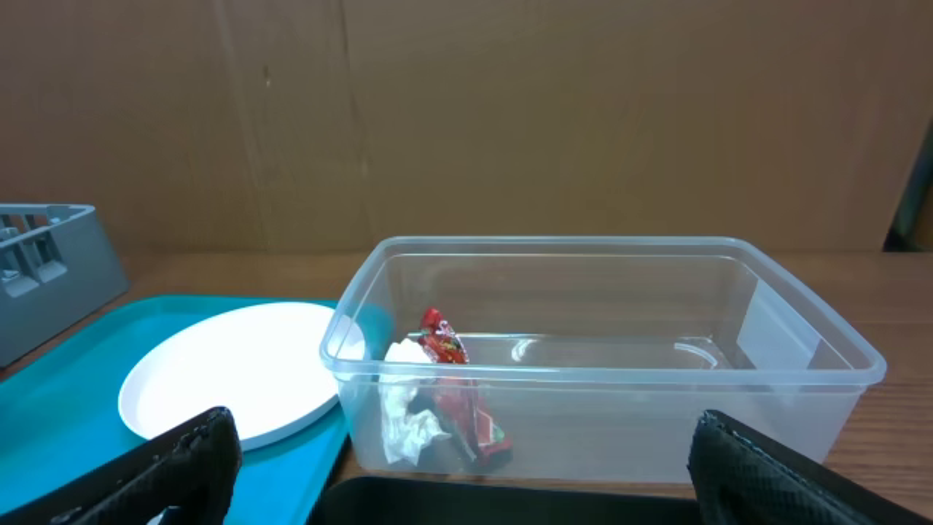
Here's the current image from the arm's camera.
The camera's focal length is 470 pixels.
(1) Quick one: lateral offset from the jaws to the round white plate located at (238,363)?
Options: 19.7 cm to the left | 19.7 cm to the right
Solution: 19.7 cm to the left
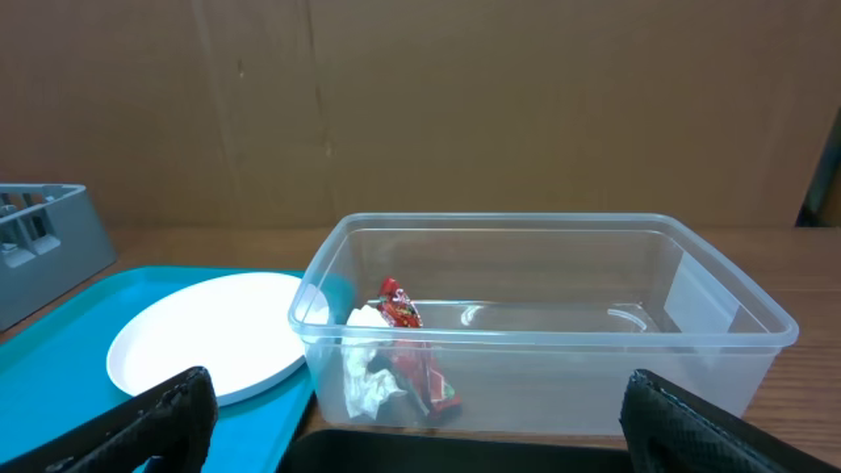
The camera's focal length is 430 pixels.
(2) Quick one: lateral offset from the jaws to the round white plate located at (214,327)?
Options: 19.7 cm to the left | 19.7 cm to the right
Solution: 19.7 cm to the left
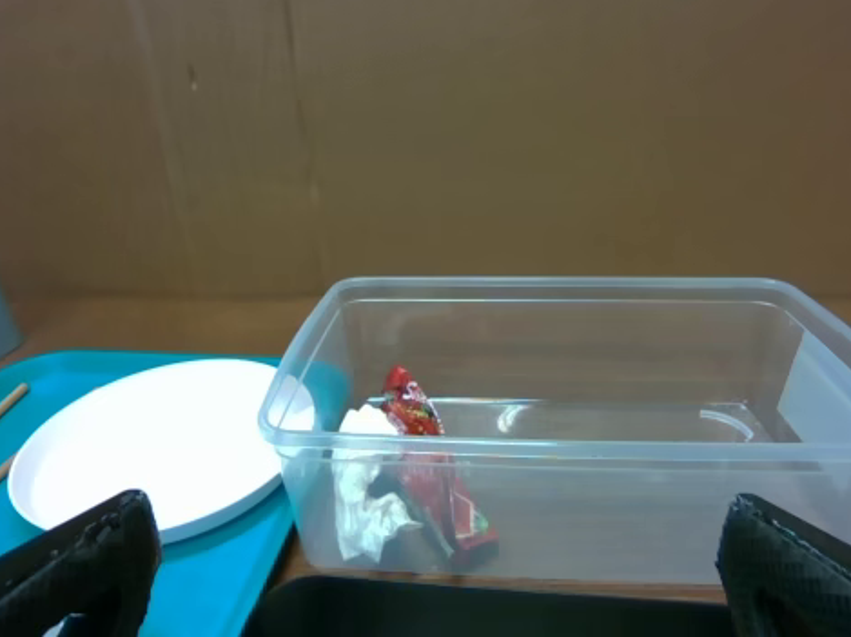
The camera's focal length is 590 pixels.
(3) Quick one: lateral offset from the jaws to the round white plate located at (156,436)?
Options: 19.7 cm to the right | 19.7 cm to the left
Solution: 19.7 cm to the left
